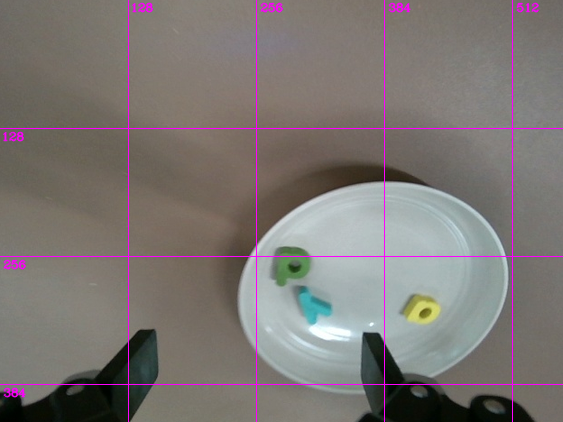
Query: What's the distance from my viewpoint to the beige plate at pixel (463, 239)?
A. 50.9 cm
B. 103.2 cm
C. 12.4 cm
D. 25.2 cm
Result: D.
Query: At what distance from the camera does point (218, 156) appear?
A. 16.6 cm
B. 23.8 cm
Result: B.
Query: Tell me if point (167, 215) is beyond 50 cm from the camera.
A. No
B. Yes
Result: A.
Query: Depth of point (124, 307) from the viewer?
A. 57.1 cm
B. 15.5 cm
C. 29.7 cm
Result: C.
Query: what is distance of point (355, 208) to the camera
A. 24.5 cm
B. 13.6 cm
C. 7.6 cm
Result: A.
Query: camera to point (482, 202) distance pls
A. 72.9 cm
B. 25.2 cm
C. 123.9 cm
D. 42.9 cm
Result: B.
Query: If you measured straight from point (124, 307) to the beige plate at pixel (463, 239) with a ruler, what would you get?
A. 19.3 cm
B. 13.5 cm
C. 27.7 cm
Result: C.
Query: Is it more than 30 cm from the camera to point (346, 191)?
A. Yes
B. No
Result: B.
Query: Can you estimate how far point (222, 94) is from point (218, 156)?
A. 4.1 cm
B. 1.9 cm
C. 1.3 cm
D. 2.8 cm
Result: A.
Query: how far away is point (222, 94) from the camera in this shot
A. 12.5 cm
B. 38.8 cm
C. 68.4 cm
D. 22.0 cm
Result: D.
